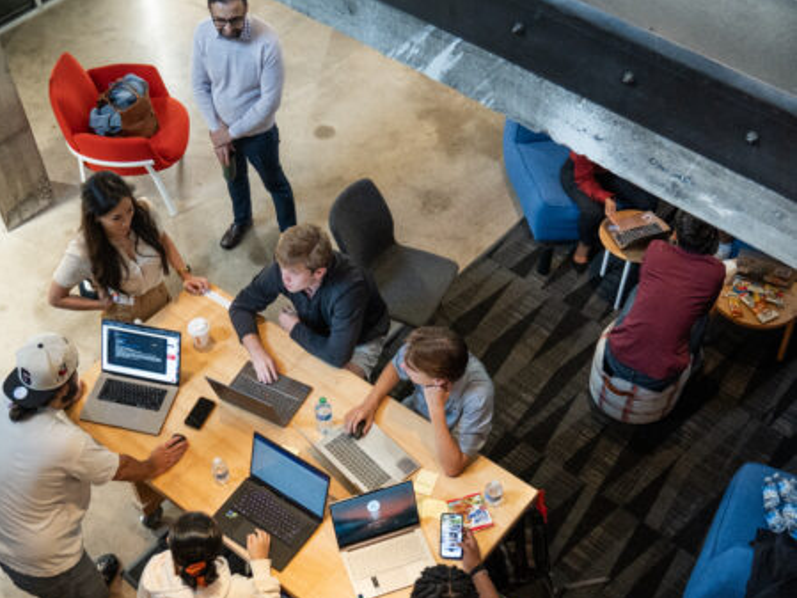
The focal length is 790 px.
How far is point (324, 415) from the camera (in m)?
3.447
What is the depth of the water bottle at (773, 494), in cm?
338.1
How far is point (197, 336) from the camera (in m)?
3.666
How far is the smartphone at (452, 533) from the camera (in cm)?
308.1
